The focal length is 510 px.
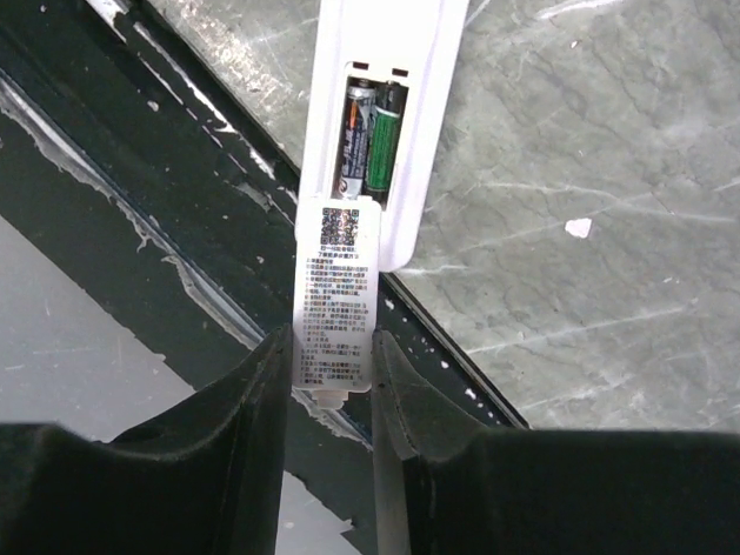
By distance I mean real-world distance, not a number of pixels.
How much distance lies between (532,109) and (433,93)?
4.1 centimetres

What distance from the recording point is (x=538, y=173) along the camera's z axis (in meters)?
0.200

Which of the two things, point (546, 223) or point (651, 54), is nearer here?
point (651, 54)

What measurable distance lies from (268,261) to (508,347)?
0.382 ft

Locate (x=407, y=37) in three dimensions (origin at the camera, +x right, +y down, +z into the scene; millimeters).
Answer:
(12, -78, 165)

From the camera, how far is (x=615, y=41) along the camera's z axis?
17.8cm

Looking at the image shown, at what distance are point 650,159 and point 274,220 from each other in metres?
0.150

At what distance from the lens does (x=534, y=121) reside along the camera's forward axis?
0.631 ft

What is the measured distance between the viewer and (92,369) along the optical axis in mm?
268

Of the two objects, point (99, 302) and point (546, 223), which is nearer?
point (546, 223)

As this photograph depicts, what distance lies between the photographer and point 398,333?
0.239 metres

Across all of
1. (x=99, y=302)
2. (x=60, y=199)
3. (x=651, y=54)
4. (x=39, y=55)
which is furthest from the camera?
(x=99, y=302)

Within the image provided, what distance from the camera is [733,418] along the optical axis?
9.39 inches

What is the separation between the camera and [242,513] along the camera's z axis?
7.6cm

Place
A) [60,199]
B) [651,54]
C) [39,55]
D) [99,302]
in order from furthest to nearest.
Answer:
[99,302] → [60,199] → [39,55] → [651,54]

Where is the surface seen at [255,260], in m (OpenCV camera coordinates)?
(-0.052, -0.008, 0.231)

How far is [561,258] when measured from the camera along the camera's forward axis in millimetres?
215

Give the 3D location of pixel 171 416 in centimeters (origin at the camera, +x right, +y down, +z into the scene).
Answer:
(-3.2, 2.3, 8.1)

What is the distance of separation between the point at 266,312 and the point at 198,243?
0.147 ft

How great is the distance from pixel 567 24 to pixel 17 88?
8.63 inches

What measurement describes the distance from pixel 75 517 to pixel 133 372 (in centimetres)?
25.3

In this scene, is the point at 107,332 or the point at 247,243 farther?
the point at 107,332

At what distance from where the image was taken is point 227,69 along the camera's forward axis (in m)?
0.197
